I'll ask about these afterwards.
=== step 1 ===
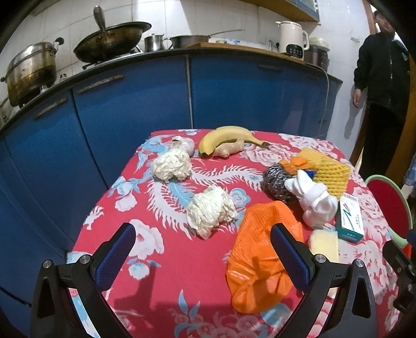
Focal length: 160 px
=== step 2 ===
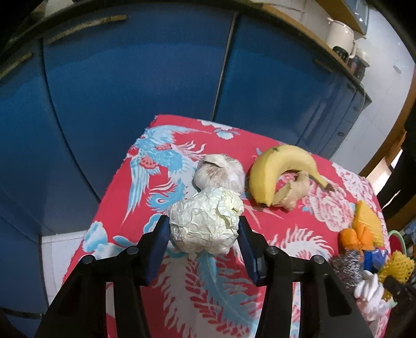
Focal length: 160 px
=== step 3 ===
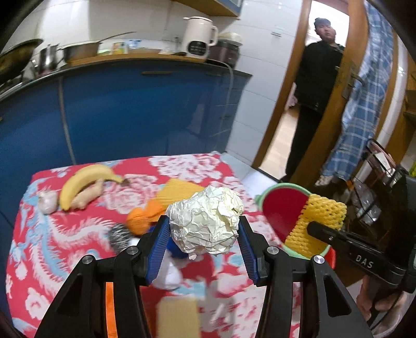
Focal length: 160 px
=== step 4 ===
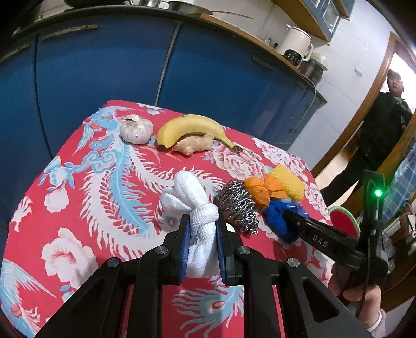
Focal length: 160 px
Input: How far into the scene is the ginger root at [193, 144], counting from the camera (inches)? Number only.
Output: 10.0
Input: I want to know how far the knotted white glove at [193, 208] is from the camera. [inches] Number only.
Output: 4.7
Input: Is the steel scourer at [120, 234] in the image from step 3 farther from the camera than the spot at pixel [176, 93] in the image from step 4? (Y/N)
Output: N.
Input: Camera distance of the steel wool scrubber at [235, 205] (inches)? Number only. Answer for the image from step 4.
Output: 7.2
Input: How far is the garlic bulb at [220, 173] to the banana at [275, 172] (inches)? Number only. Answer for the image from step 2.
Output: 2.8
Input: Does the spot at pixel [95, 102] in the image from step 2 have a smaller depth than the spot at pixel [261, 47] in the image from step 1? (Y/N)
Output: Y.
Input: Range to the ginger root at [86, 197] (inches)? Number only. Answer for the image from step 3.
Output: 9.5
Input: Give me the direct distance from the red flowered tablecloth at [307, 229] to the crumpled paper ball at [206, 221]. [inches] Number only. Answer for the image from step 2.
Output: 5.6
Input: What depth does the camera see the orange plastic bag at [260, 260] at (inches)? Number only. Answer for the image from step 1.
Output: 5.8
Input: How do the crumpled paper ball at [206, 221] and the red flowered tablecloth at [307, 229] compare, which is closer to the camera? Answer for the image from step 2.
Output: crumpled paper ball
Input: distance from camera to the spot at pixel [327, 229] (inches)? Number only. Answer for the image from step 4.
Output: 5.0
